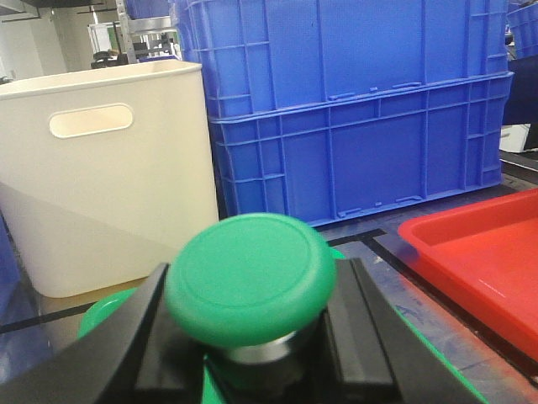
In reality, the green button at [250, 279] is 0.036 m wide.
The green button at [250, 279] is at a depth of 0.085 m.
Seen from the camera, the red tray at [477, 248] lies at a depth of 0.465 m.
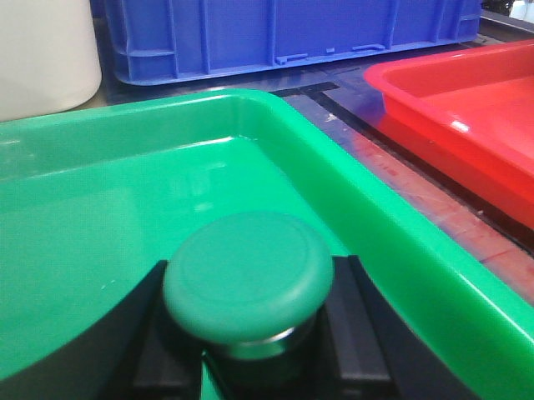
The green tray at [106, 187] is at a depth of 0.255 m.
Seen from the camera, the red tray at [460, 106] lies at a depth of 0.352 m.
